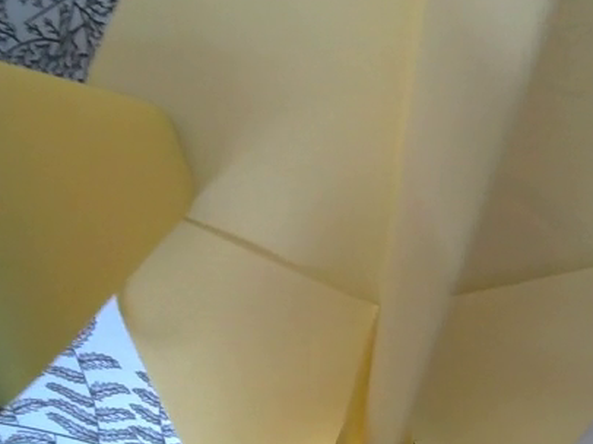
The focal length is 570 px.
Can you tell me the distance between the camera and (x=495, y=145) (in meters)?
0.089

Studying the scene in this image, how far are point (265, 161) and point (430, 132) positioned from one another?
3.0cm

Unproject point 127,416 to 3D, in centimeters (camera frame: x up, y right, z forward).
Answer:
(-4.4, -3.8, 13.1)

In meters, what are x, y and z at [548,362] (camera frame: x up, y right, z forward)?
(-0.023, 0.041, 0.088)

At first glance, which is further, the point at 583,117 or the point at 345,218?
the point at 345,218

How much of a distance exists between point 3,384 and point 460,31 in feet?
0.256

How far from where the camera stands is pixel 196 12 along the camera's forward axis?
10.6 cm

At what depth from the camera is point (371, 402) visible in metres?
0.100

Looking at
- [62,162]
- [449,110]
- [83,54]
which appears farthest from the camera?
[83,54]

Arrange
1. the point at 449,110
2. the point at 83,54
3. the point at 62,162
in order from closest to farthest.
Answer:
the point at 62,162 → the point at 449,110 → the point at 83,54

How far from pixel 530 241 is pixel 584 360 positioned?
0.069ft

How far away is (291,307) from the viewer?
0.359ft

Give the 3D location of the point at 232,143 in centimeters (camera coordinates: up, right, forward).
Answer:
(1.4, -1.1, 10.8)

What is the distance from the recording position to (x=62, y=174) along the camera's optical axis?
70 mm

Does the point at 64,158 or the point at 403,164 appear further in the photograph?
the point at 403,164

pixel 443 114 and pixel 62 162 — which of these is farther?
pixel 443 114

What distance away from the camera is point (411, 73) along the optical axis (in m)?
0.094

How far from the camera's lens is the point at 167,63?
111mm

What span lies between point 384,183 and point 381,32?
2.5 cm

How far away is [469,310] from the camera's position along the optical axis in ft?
0.301

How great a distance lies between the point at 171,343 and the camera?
0.121 m

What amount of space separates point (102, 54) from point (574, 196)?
0.090 meters
